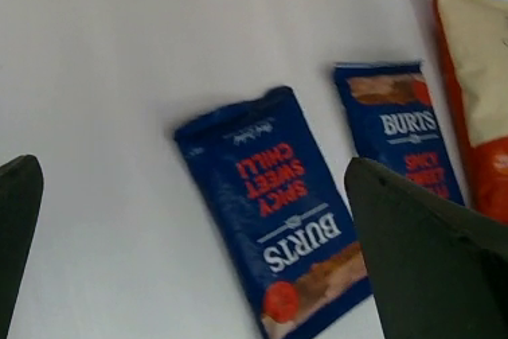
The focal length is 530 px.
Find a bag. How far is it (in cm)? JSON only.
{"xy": [250, 152], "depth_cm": 43.0}
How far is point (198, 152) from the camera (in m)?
0.41
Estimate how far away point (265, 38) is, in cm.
50.8
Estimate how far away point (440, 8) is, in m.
0.60
